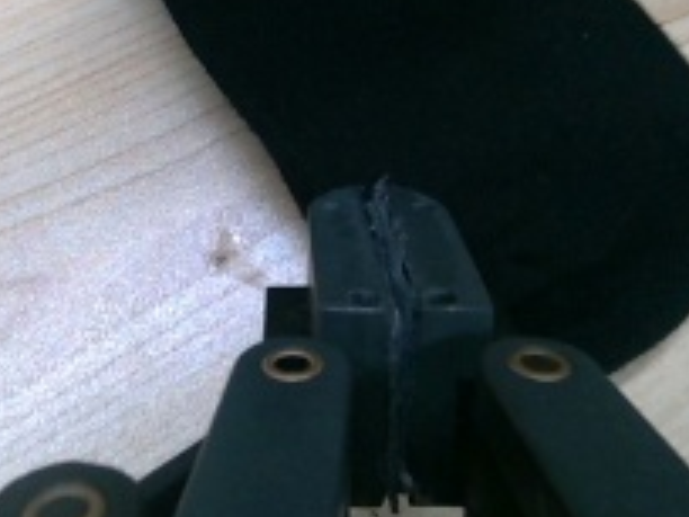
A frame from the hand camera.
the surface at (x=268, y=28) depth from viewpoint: 11.7 cm
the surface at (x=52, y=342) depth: 11.2 cm
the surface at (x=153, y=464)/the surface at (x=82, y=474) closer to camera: the surface at (x=82, y=474)
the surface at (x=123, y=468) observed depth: 10.8 cm
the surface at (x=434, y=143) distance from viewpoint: 11.0 cm
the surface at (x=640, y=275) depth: 10.3 cm
